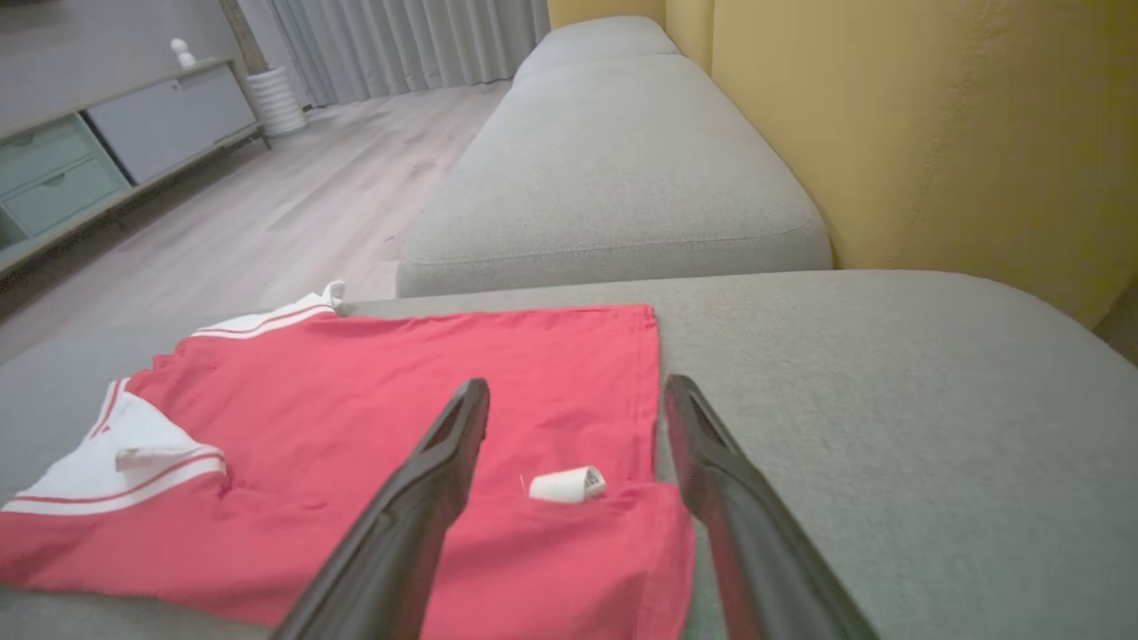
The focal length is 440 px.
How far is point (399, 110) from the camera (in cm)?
286.8
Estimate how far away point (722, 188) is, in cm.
53.9
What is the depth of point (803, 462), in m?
0.226
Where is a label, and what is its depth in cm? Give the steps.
Position in the image: (569, 484)
Edges: (529, 495), (604, 480)
Apparent span = √((604 − 529)² + (495 − 480)²) = 76 px
Physical span ≈ 3.6 cm
Depth = focal length × physical span ÷ apparent span = 440 × 3.6 ÷ 76 = 20.8 cm
